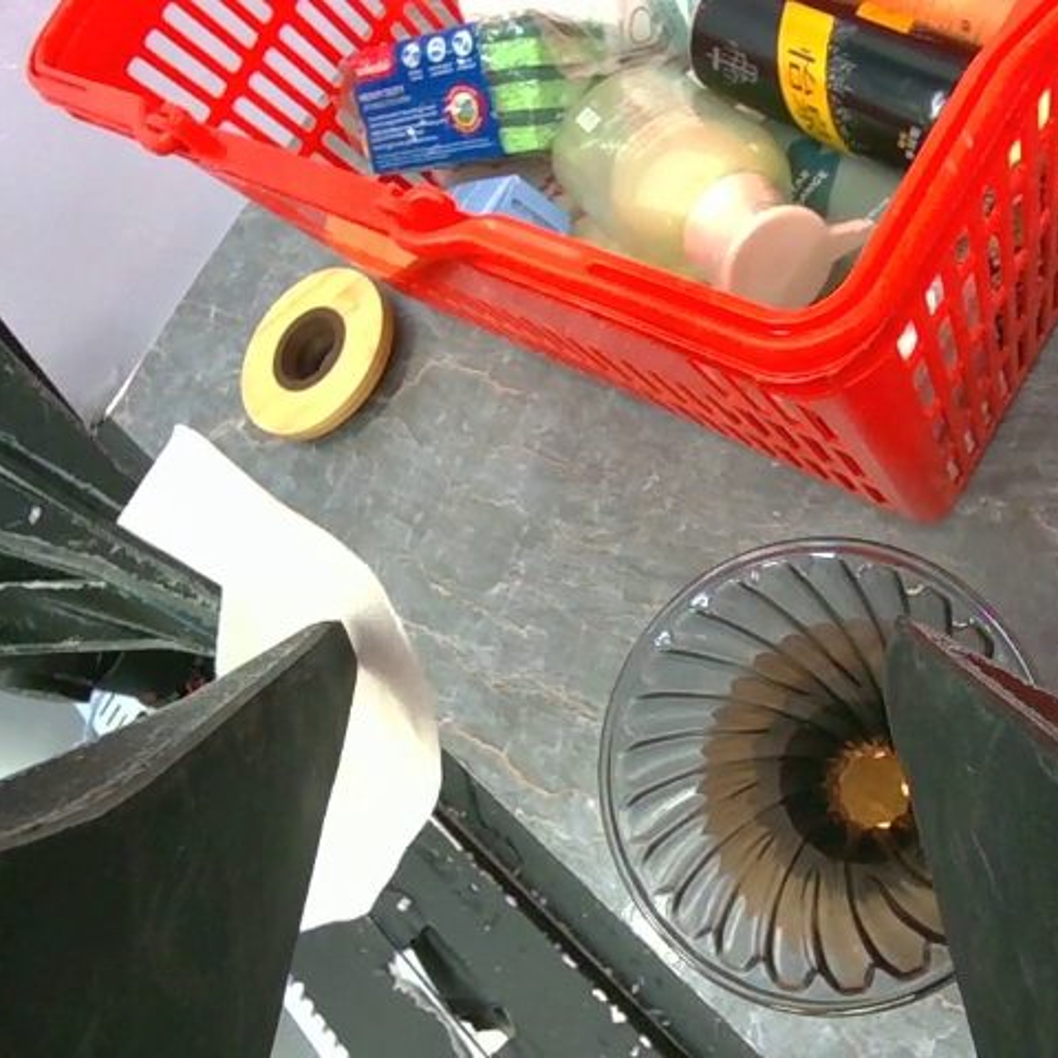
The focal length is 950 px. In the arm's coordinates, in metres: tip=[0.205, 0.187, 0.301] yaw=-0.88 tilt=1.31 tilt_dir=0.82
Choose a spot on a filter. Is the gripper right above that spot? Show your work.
Filter: pixel (752, 776)
Going straight down, the gripper lands at: (861, 776)
Offset right in the image ≈ -0.025 m
Offset up in the image ≈ -0.002 m
Image right, in the arm's axes = (cos(yaw), sin(yaw)) = (cos(-0.88), sin(-0.88)) = (0.637, -0.771)
Image up, in the arm's axes = (-sin(yaw), cos(yaw)) = (0.771, 0.637)
Move = offset right × image right + offset up × image up = -0.025 × (0.637, -0.771) + (-0.002) × (0.771, 0.637) = (-0.017, 0.018) m
Target = tip + move = (0.205, 0.187) + (-0.017, 0.018) = (0.188, 0.205) m
Distance to move = √((-0.017)² + 0.018²) = 0.025 m
Lined up (within 0.02 m)? 0.025 ≥ 0.02, so no
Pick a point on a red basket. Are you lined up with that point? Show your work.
Red basket: pixel (706, 358)
Going straight down, the gripper lands at: (861, 776)
Offset right in the image ≈ -0.002 m
Offset up in the image ≈ 0.085 m
Image right, in the arm's axes = (cos(yaw), sin(yaw)) = (cos(-0.88), sin(-0.88)) = (0.637, -0.771)
Image up, in the arm's axes = (-sin(yaw), cos(yaw)) = (0.771, 0.637)
Move = offset right × image right + offset up × image up = -0.002 × (0.637, -0.771) + 0.085 × (0.771, 0.637) = (0.064, 0.056) m
Target = tip + move = (0.205, 0.187) + (0.064, 0.056) = (0.269, 0.243) m
Distance to move = √(0.064² + 0.056²) = 0.085 m
Lined up (within 0.02 m)? 0.085 ≥ 0.02, so no
